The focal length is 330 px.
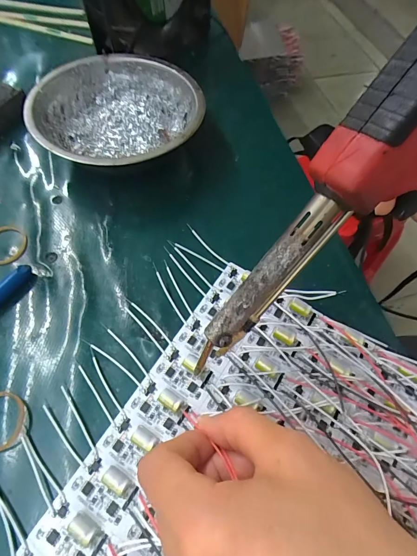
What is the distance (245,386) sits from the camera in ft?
0.62

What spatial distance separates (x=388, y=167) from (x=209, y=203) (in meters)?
0.15

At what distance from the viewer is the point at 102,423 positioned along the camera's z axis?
18.0 centimetres

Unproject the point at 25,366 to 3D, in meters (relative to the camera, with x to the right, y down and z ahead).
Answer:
(-0.106, 0.051, 0.193)

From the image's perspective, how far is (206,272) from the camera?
0.23 meters

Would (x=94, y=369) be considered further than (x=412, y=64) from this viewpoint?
Yes

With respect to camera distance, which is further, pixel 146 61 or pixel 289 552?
pixel 146 61

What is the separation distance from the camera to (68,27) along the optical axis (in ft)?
1.26

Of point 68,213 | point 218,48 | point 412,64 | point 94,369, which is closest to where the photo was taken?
point 412,64

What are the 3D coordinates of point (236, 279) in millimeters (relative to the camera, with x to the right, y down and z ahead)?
(19, 1, 223)

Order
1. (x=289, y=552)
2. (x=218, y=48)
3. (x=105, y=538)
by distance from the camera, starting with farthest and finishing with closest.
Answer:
(x=218, y=48)
(x=105, y=538)
(x=289, y=552)

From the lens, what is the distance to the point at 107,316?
209 mm

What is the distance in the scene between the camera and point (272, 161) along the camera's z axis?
10.76 inches

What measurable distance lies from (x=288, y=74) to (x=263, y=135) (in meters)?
1.53

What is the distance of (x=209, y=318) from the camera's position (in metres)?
0.21

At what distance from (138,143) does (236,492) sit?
0.24m

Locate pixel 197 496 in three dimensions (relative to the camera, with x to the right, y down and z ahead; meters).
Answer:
(-0.004, 0.072, 0.110)

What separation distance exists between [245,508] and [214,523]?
0.035 feet

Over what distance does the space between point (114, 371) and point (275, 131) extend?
23.8 centimetres

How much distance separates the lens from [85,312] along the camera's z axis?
21.0cm

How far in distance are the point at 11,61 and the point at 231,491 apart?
0.43m

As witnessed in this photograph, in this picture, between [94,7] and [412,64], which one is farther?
[94,7]

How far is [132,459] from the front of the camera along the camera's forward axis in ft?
0.56
